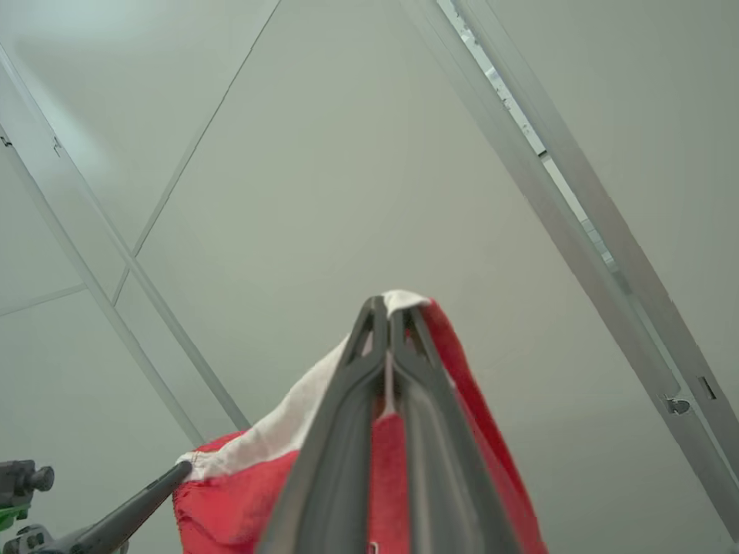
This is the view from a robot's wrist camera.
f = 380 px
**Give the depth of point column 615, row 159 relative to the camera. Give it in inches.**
It's 17.3 inches away.

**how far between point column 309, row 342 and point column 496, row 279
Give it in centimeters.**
approx 41.4 centimeters

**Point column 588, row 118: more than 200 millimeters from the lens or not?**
Yes.

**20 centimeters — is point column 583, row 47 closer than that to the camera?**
No.

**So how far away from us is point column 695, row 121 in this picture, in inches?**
Estimated at 15.3 inches.

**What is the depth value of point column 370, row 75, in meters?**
I'd estimate 0.555 meters.

